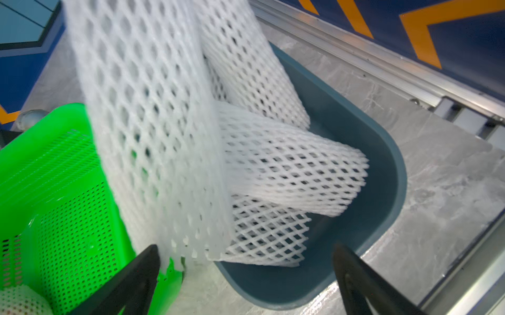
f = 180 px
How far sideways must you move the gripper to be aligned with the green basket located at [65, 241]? 31.1 cm to the left
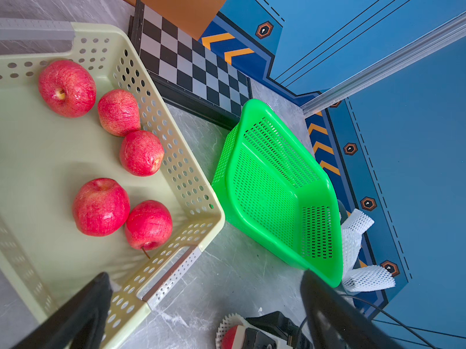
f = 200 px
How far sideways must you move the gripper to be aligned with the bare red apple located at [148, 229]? 7.2 cm to the left
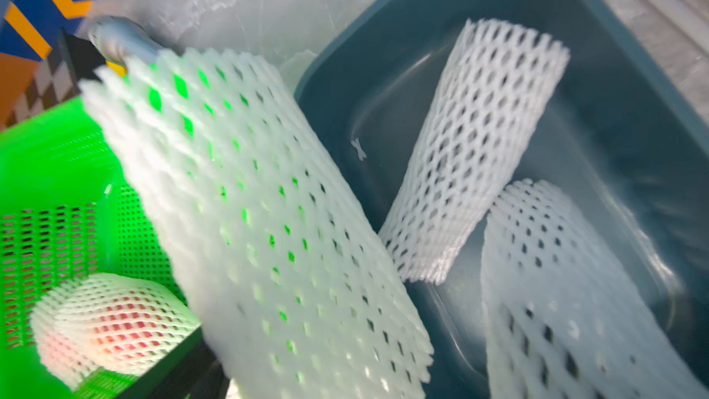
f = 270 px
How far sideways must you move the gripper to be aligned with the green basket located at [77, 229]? 35.7 cm to the left
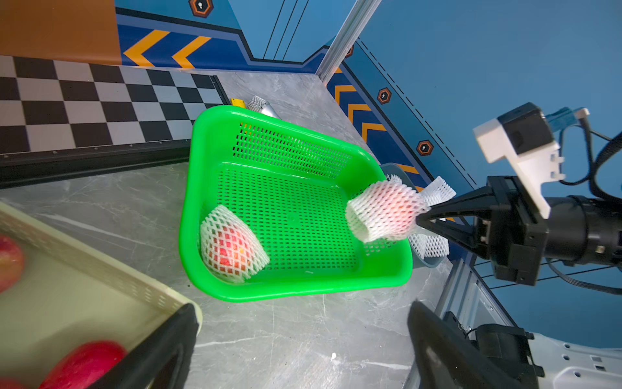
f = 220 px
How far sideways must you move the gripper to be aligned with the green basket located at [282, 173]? 4.6 cm to the left
